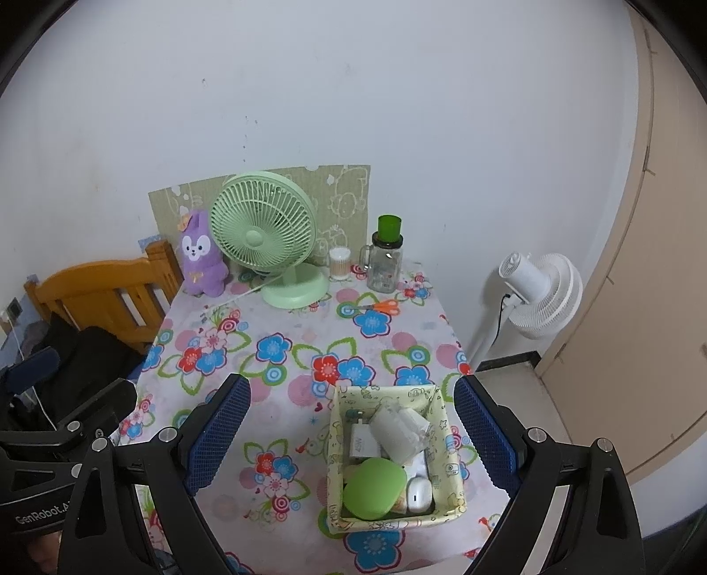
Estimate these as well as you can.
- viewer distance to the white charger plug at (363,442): 36 cm
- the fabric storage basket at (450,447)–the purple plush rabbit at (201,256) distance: 66 cm
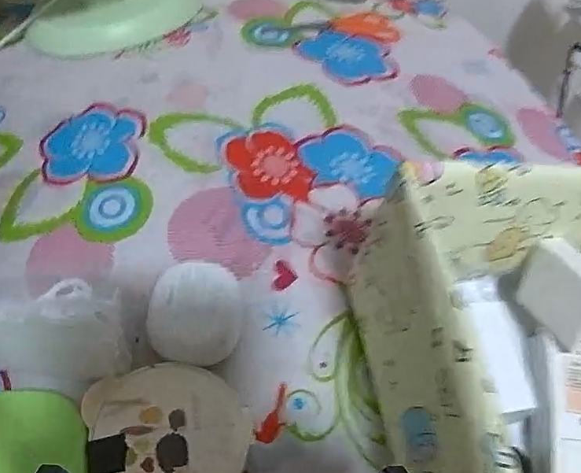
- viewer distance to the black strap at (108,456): 19 cm
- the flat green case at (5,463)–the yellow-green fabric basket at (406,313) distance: 19 cm
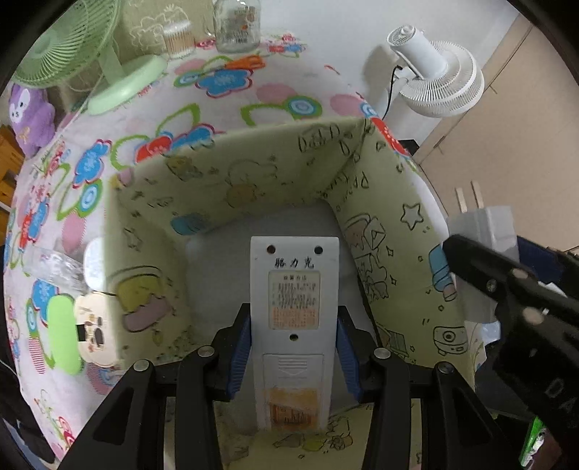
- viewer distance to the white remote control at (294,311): 11 cm
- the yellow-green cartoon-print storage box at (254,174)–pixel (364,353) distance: 11 cm
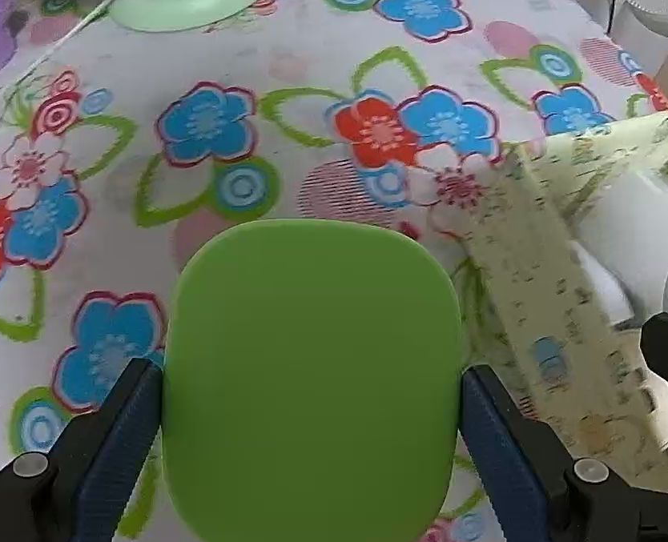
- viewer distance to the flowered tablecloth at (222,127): 34 cm
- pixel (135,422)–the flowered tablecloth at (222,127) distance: 28 cm
